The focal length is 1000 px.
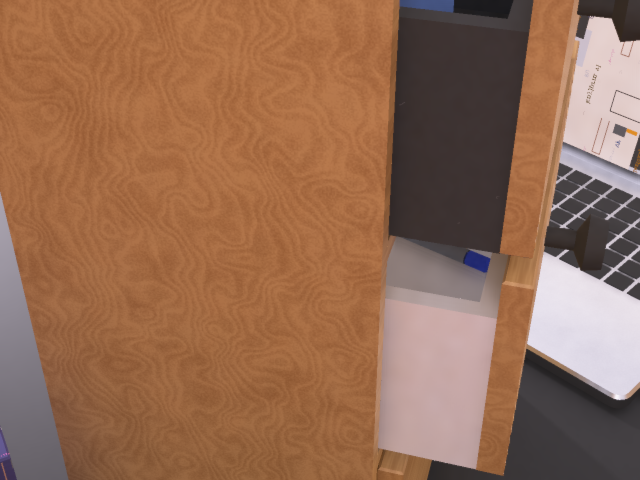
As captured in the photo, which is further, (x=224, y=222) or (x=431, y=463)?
(x=431, y=463)

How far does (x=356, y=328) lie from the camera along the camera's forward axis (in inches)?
15.36

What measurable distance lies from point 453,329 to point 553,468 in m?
0.249

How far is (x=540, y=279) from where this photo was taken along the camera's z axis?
73.0cm

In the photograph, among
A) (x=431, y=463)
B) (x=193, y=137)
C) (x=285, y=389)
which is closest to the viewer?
(x=193, y=137)

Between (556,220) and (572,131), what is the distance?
108 millimetres

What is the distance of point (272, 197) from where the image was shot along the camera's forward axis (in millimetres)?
363

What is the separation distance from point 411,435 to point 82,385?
15.1 centimetres

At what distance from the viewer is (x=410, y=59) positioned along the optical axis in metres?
0.333

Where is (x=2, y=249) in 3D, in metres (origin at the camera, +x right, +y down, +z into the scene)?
(-0.247, 0.007, 0.780)

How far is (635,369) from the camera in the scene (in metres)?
0.657

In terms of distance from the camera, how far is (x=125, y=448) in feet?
1.569

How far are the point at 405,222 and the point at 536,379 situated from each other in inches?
12.94

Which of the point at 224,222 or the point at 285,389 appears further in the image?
the point at 285,389

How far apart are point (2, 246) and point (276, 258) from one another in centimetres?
46.4

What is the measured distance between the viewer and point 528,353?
2.219ft

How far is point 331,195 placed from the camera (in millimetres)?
355

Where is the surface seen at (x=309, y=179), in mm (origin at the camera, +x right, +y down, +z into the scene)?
(-4, -21, 354)

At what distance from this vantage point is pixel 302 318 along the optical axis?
0.395m

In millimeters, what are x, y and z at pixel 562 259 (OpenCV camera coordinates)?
(180, 15, 747)

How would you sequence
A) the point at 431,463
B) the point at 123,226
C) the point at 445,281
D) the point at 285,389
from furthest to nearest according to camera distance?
the point at 431,463 → the point at 445,281 → the point at 285,389 → the point at 123,226

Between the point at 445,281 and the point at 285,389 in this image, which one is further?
the point at 445,281

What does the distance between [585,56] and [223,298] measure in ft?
1.737
